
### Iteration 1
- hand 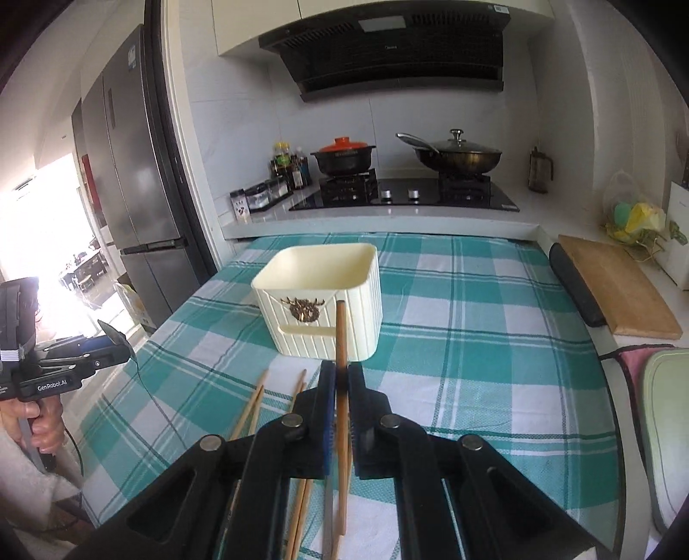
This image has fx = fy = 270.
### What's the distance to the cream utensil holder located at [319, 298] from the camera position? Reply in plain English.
12.4 in.

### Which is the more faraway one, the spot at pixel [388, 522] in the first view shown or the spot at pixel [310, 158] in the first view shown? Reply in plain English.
The spot at pixel [310, 158] in the first view shown is the farther one.

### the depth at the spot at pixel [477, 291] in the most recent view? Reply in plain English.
Maybe 17.9 in.


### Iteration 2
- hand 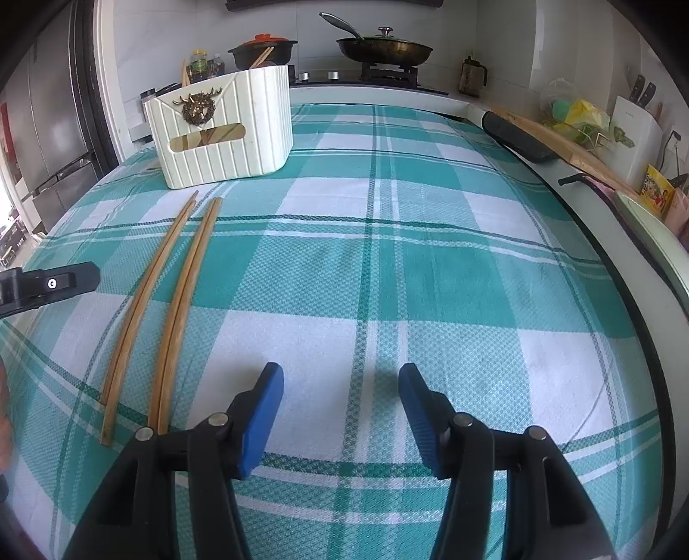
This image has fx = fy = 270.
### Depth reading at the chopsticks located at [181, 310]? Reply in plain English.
5.7 in or so.

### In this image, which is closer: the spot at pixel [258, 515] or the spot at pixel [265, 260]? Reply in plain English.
The spot at pixel [258, 515].


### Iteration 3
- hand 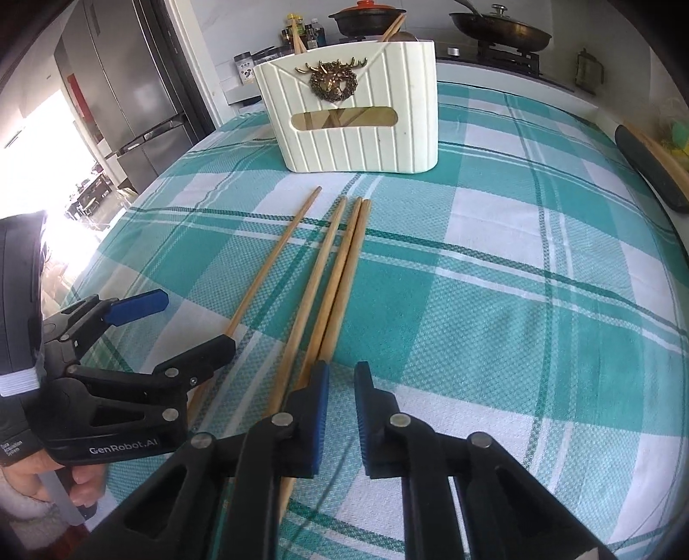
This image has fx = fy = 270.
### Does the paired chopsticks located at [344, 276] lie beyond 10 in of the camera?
No

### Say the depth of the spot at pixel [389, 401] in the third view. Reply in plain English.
The camera is 3.5 in from the spot at pixel [389, 401] in the third view.

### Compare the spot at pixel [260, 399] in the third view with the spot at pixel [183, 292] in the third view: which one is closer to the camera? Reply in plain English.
Closer: the spot at pixel [260, 399] in the third view

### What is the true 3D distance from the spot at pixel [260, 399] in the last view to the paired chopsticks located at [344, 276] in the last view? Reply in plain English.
Roughly 3.5 in.

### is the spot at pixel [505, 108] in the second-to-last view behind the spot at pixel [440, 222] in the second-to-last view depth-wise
Yes

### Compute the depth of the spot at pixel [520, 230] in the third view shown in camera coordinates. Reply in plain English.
I'd estimate 6.4 in.

